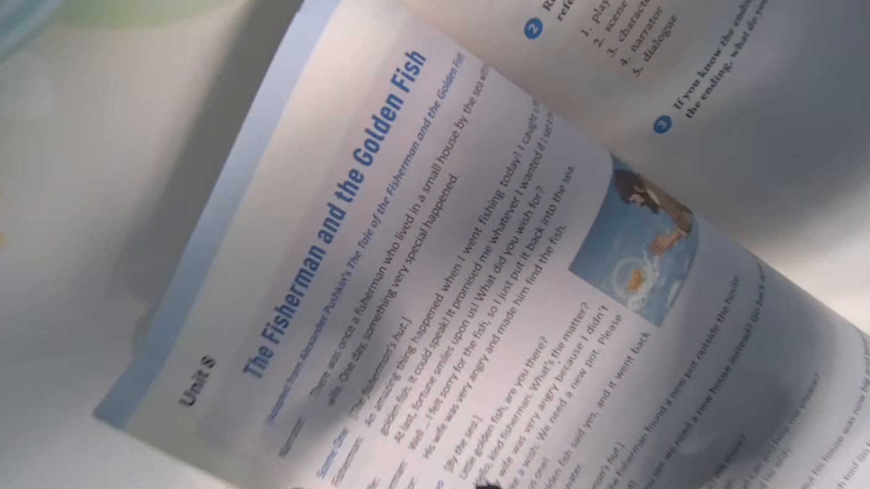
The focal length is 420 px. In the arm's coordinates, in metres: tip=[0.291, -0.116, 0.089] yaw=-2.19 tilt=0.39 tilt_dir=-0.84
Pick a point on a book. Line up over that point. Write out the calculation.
Book: at (454, 306)
Spot straight below the gripper: (389, 401)
Error right in the image ≈ 0.020 m
Error up in the image ≈ 0.029 m
Image right, in the arm's axes = (cos(yaw), sin(yaw)) = (cos(-2.19), sin(-2.19)) = (-0.580, -0.814)
Image up, in the arm's axes = (-sin(yaw), cos(yaw)) = (0.814, -0.580)
Move = error right × image right + error up × image up = 0.020 × (-0.580, -0.814) + 0.029 × (0.814, -0.580) = (0.012, -0.033) m
New position = tip + move = (0.291, -0.116) + (0.012, -0.033) = (0.303, -0.149) m
Length of the move = √(0.012² + (-0.033)²) = 0.035 m
Already lined up (within 0.02 m)? 0.035 ≥ 0.02, so no
